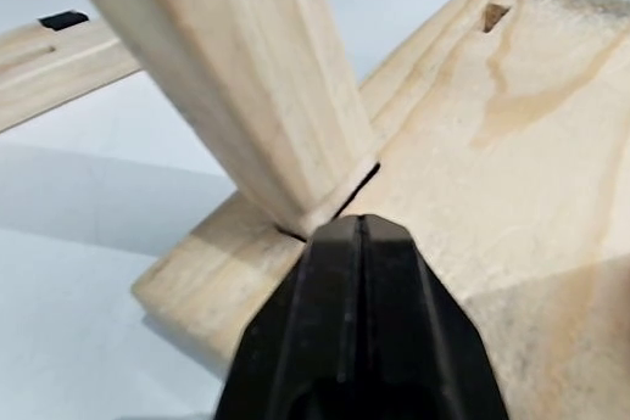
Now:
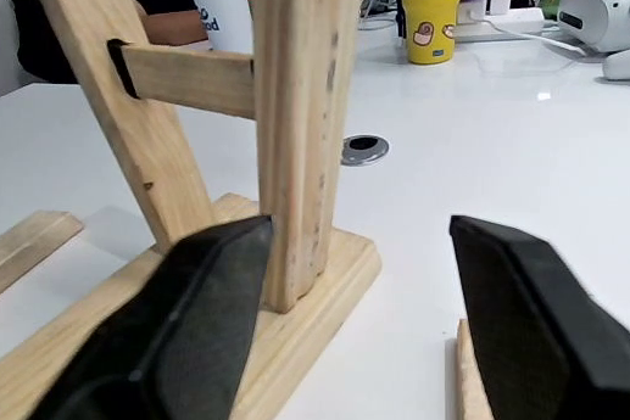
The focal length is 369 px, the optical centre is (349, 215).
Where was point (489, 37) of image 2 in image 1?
out of view
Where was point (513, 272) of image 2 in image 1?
on the gripper
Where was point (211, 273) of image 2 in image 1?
on the gripper
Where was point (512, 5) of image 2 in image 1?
out of view
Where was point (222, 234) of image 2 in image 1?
on the gripper
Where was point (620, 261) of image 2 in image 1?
out of view
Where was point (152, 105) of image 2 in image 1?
out of view
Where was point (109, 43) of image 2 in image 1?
out of view
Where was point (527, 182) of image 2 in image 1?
out of view
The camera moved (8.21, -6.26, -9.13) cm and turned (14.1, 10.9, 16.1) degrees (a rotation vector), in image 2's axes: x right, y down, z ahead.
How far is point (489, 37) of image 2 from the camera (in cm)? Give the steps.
Match in image 1: out of view, so can't triangulate
Depth ≈ 59.3 cm
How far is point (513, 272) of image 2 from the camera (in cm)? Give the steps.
Match in image 1: it moves with the camera, so can't triangulate
Depth ≈ 6.7 cm
